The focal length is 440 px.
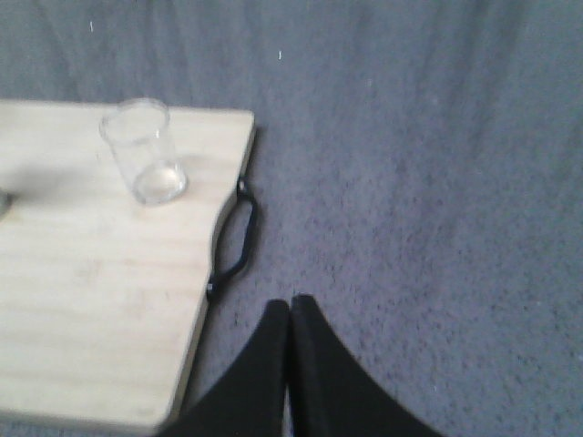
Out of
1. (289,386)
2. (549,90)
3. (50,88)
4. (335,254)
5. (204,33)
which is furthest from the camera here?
(204,33)

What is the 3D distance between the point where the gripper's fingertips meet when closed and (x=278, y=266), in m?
0.206

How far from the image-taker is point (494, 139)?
416mm

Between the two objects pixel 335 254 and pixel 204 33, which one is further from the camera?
pixel 204 33

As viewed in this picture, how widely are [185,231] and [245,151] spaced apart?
101 millimetres

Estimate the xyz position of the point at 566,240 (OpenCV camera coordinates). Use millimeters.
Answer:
(199, 23, 331)

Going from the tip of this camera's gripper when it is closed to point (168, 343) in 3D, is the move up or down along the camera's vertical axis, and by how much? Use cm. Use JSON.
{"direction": "down", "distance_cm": 4.7}

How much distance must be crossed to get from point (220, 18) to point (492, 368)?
20.88 inches

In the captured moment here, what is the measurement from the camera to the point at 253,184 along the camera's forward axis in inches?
15.14

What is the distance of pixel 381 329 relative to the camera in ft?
0.938

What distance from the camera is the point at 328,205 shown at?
36.4cm

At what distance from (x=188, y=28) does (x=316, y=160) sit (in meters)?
0.307

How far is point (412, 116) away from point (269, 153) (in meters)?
0.151

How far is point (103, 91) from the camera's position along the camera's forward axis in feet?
1.625

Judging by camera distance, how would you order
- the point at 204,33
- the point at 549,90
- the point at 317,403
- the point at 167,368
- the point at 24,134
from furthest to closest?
the point at 204,33 → the point at 549,90 → the point at 24,134 → the point at 167,368 → the point at 317,403

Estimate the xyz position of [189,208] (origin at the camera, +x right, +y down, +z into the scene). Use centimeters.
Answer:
(-8.1, 0.0, 34.1)

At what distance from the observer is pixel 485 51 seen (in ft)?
1.724

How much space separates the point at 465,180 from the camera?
379 millimetres

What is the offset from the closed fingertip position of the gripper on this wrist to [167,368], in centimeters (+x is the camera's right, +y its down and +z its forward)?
(-7.3, 5.8, 13.5)

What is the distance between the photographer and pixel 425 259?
1.061 ft

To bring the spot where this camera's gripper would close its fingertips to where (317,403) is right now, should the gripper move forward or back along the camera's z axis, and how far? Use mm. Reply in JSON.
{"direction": "back", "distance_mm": 47}

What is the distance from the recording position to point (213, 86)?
49.8 cm

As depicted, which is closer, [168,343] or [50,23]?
[168,343]

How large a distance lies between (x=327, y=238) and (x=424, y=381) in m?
0.121

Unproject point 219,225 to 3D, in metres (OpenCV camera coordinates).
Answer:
(-0.057, 0.012, 0.340)

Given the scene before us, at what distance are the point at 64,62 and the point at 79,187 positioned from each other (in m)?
0.256
